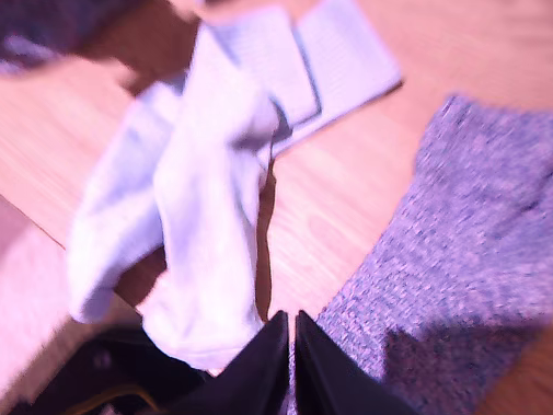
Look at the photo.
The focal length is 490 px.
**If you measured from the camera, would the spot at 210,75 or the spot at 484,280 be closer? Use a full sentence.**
Between the spot at 210,75 and the spot at 484,280, the one more in the foreground is the spot at 484,280.

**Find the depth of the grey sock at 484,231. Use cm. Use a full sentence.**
The grey sock at 484,231 has a depth from the camera of 25.7 centimeters.

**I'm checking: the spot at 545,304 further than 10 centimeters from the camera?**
yes

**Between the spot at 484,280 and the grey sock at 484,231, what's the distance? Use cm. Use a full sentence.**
The segment joining the spot at 484,280 and the grey sock at 484,231 has a length of 2.6 centimeters.

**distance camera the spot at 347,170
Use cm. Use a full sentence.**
The distance from the camera to the spot at 347,170 comes out to 28.7 centimeters.

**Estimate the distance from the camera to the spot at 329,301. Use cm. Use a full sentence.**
In this image, the depth of the spot at 329,301 is roughly 26.8 centimeters.

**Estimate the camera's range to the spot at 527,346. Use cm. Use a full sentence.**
As far as I can tell, the spot at 527,346 is 24.8 centimeters from the camera.

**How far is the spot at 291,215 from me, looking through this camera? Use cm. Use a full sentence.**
The picture puts the spot at 291,215 at a depth of 28.3 centimeters.

